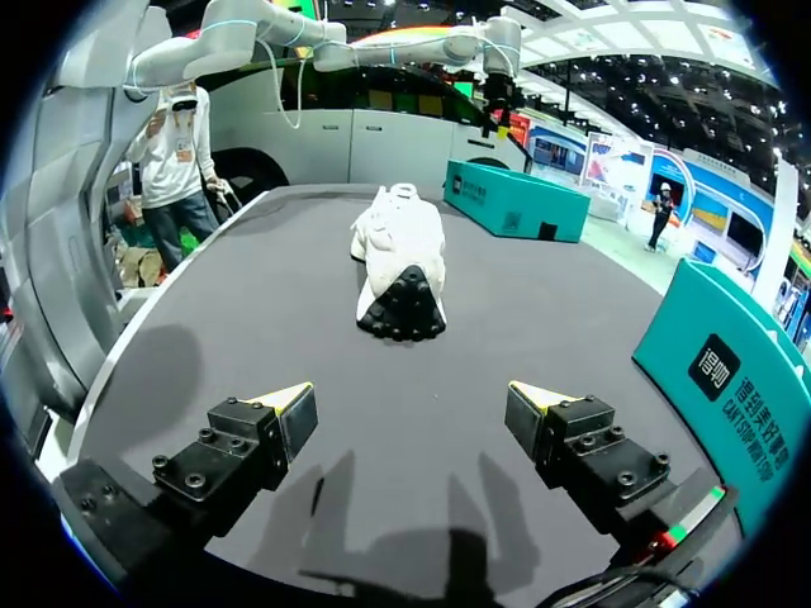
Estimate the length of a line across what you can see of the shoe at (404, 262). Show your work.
Real size: about 7.5 cm
Endpoints: (365, 263), (443, 262)
Size in the image = sqrt((443 - 365)^2 + (263 - 262)^2) = 78 px
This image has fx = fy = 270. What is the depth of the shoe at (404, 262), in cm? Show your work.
Distance = focal length * real size / size in the image = 270 * 7.5 / 78 = 26.0 cm
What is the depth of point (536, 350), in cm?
25.9
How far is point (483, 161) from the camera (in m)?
2.677
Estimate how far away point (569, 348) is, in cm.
26.2
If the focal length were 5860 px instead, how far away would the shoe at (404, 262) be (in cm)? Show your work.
Distance = focal length * real size / size in the image = 5860 * 7.5 / 78 = 563.5 cm
